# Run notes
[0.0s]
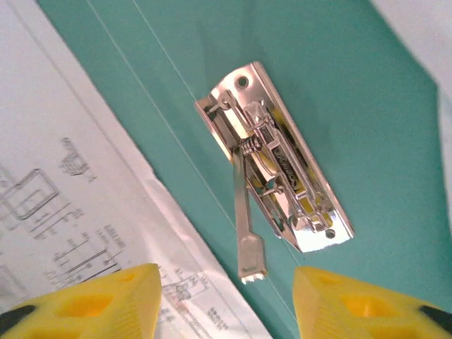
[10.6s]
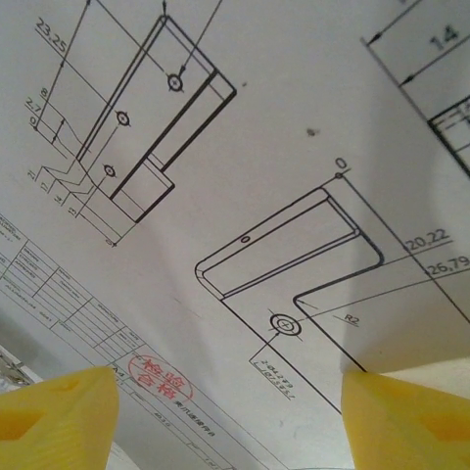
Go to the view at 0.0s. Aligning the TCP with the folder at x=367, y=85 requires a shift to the right.
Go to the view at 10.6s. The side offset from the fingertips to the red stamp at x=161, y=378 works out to 2.5 centimetres left.
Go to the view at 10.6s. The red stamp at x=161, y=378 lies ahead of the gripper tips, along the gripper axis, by 3.2 centimetres.
